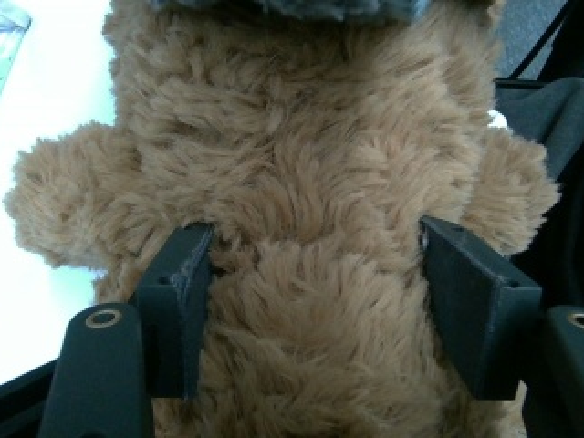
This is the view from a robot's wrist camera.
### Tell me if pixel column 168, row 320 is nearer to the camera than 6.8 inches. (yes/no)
Yes

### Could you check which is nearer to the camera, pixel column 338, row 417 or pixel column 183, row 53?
pixel column 338, row 417

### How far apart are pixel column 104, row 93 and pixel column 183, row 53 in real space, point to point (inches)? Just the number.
5.9

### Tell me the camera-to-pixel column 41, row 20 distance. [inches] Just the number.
9.6

